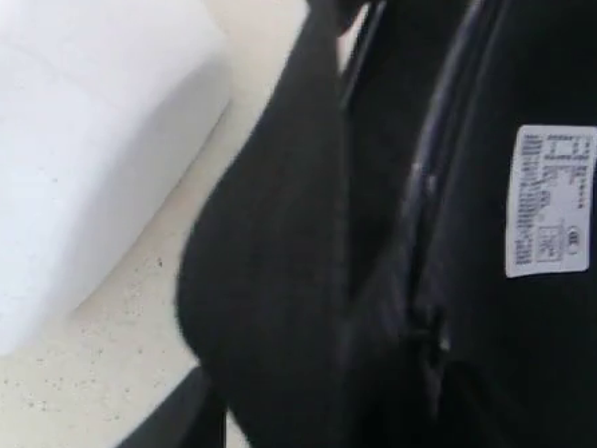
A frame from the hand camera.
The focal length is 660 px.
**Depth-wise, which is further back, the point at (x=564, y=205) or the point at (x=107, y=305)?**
the point at (x=107, y=305)

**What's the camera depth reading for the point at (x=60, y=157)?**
about 0.164 m

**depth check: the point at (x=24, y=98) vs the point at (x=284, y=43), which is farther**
the point at (x=284, y=43)

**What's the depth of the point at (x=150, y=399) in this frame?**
about 0.217 m

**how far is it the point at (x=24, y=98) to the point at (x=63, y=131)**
about 0.011 m

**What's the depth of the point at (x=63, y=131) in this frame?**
about 0.163 m

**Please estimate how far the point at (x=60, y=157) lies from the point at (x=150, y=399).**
about 0.091 m

